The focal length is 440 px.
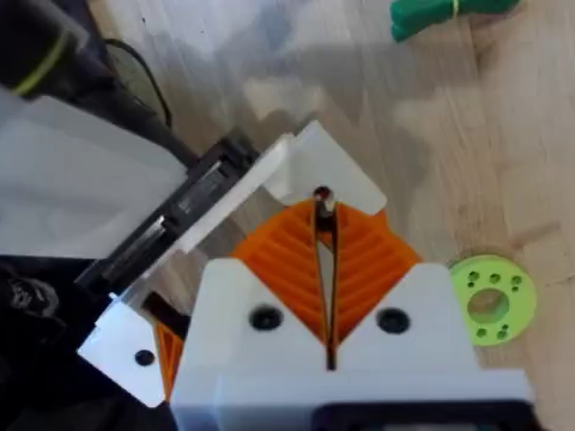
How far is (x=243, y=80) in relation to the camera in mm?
375

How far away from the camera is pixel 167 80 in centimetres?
38.1

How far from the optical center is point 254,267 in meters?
0.135

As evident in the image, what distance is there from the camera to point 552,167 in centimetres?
37.1

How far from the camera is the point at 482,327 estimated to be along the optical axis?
0.406 meters

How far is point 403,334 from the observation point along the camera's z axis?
0.107 metres

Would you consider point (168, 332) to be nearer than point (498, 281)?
Yes

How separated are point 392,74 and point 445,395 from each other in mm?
318

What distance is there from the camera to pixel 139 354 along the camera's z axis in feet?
0.799

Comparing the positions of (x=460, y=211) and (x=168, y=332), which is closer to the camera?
(x=168, y=332)

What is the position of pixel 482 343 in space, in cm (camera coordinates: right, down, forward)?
(18.7, 12.3, 41.1)

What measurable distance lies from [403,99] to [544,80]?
11.8 cm

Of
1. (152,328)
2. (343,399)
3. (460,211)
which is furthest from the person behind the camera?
(460,211)

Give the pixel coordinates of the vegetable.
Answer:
[445, 12]

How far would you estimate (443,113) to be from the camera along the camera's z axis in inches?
14.44

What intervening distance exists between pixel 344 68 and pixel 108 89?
21.2cm

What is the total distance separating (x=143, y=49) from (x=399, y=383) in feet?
1.184

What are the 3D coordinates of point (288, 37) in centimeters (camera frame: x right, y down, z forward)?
(0.1, -14.7, 36.0)

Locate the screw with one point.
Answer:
(321, 206)
